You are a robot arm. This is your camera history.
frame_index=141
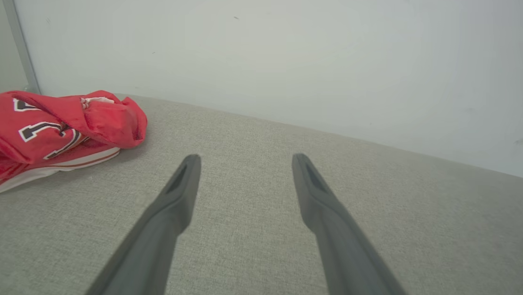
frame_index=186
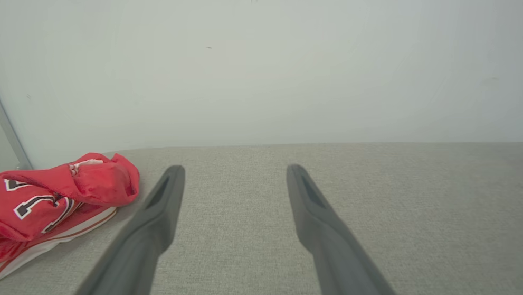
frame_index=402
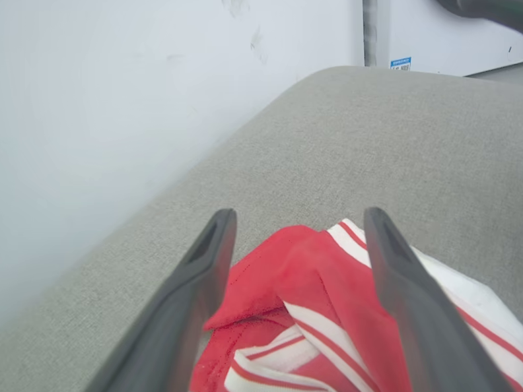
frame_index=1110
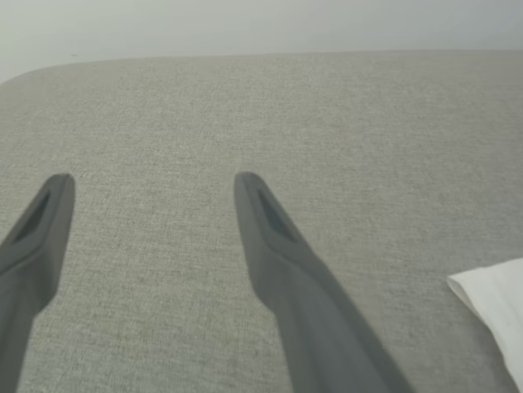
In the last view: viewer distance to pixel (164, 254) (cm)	22.7
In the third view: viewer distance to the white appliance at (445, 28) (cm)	96.2
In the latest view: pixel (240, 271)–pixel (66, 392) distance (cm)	10.1
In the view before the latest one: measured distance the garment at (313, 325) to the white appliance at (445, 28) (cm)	115.0
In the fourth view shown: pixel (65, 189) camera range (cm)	8.8
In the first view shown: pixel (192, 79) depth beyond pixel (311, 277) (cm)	42.4
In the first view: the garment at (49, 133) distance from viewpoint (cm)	20.6
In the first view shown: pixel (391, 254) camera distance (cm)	24.3
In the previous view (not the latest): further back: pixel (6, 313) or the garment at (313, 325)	pixel (6, 313)
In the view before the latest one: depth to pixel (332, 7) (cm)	86.0
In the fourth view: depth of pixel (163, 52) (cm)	64.6
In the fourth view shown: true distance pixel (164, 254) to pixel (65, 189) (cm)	14.4
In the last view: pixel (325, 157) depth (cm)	28.9
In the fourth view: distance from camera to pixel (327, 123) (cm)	32.3
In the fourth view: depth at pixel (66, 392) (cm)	17.7
